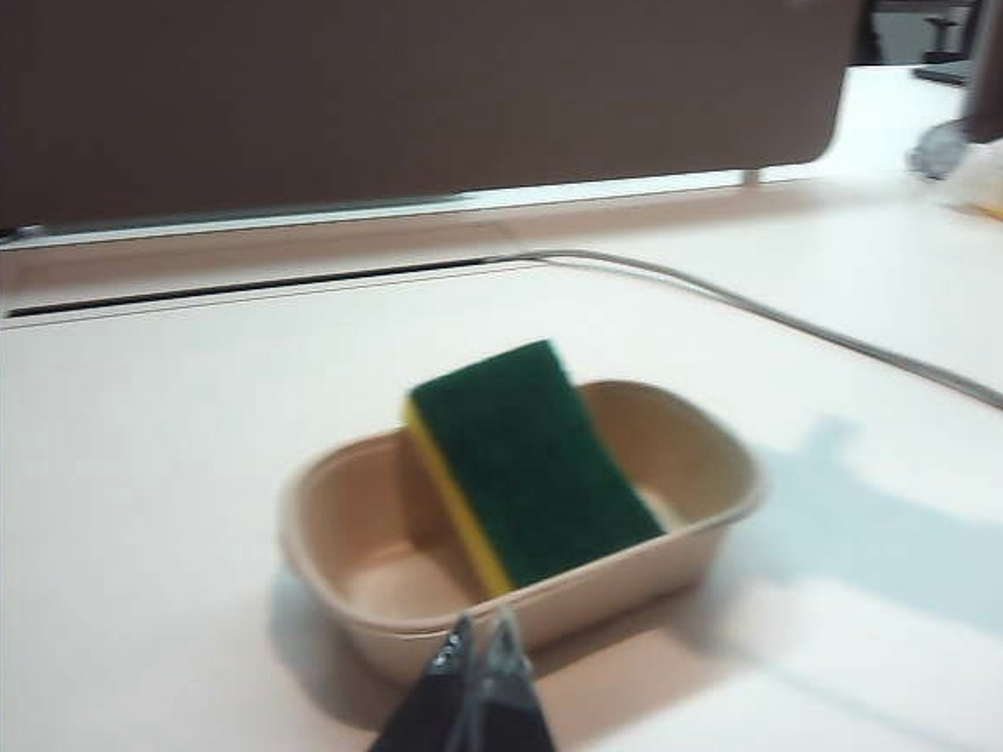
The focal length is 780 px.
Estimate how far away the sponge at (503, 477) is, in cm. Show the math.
True size: about 6.7 cm
Edges: (445, 506), (597, 433)
Size in the image = sqrt((597 - 445)^2 + (506 - 433)^2) = 169 px
Distance = focal length * true size / size in the image = 780 * 6.7 / 169 = 30.9 cm
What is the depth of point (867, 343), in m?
0.528
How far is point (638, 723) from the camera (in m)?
0.268
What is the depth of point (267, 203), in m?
0.653
